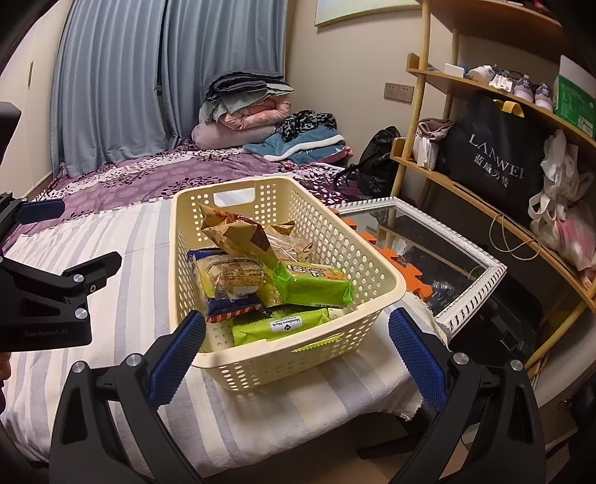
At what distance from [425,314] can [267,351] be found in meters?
0.239

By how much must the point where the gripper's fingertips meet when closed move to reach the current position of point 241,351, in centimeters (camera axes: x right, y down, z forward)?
(-3.5, 2.8, -0.3)

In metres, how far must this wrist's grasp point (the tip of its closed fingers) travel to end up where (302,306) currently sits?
0.073

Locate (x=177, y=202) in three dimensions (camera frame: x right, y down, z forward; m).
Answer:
(-0.170, -0.061, 0.288)

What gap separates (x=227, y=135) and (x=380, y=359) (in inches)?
57.32

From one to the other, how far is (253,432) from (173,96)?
68.75 inches

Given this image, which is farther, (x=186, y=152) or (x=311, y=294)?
(x=186, y=152)

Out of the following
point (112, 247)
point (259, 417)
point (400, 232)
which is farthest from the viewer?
point (400, 232)

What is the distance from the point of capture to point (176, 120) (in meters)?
1.268

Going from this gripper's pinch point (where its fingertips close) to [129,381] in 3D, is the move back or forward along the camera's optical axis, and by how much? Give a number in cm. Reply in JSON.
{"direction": "back", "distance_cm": 7.8}

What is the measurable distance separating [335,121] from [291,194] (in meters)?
1.147

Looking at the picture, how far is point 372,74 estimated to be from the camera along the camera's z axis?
904 millimetres

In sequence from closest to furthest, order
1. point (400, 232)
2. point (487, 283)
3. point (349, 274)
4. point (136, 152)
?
point (349, 274) < point (487, 283) < point (400, 232) < point (136, 152)

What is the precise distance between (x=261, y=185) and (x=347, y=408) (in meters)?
0.338

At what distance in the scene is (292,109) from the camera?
1.570 meters

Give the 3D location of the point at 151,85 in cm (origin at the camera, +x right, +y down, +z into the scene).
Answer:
(-95.8, -104.8, 99.4)

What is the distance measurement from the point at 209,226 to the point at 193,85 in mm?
1651

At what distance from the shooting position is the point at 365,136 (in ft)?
3.633

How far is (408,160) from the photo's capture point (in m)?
0.642

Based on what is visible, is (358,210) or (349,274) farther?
(358,210)

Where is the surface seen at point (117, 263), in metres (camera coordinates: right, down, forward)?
(-0.127, 0.013, 0.125)

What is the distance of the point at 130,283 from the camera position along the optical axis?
285mm

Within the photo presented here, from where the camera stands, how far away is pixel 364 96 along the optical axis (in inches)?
39.89

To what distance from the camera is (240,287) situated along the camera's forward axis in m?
0.178

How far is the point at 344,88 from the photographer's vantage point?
1108mm

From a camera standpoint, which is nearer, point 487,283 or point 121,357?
point 121,357

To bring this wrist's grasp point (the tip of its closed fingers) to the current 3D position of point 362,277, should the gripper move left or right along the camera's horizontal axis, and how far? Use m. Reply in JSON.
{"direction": "right", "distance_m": 0.068}
